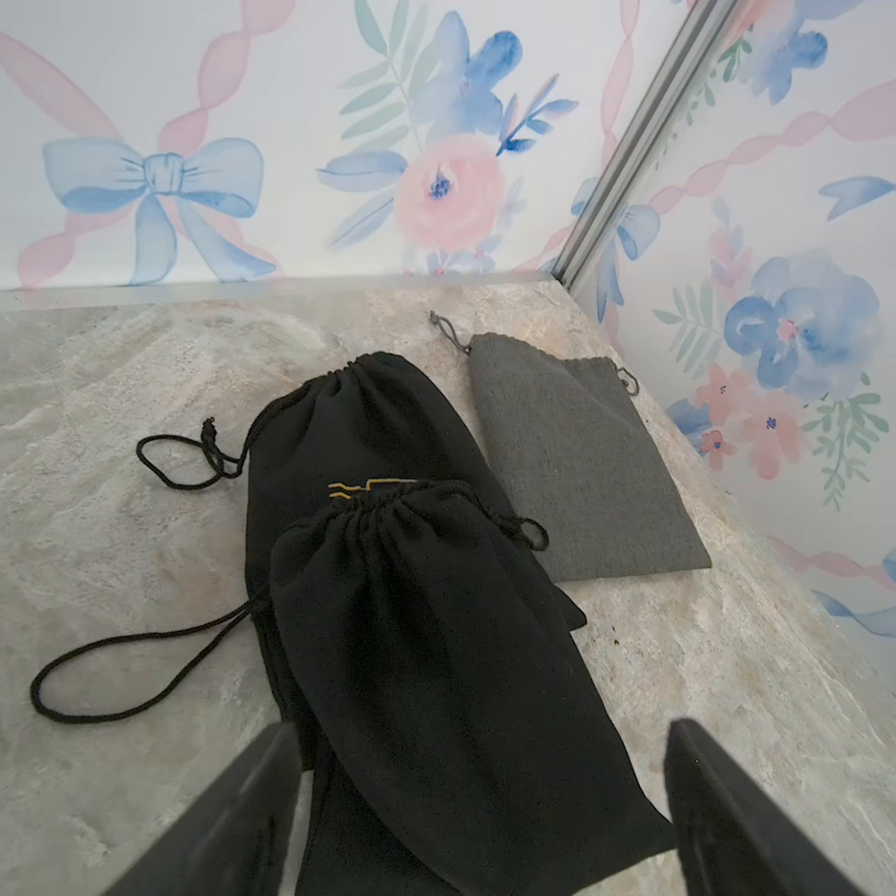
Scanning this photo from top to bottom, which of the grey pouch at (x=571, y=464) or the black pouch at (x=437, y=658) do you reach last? the black pouch
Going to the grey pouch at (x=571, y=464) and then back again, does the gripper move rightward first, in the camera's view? yes
